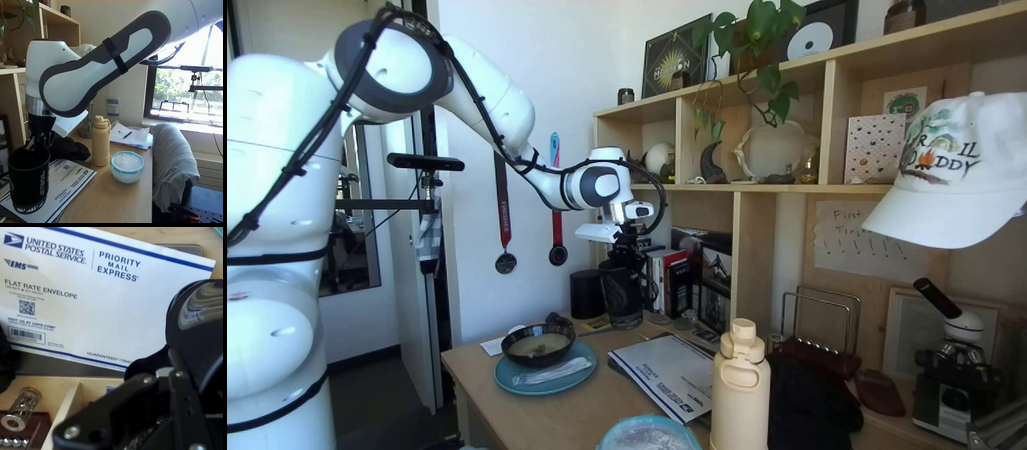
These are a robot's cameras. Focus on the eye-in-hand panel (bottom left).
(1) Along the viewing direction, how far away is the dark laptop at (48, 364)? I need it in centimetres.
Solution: ~46.9cm
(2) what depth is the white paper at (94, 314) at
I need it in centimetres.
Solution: ~38.1cm
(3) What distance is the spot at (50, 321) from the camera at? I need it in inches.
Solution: ~15.8in
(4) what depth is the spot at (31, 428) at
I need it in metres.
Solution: ~0.541m
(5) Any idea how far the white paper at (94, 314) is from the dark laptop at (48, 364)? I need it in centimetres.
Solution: ~16.0cm
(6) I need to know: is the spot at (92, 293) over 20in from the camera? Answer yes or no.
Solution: No
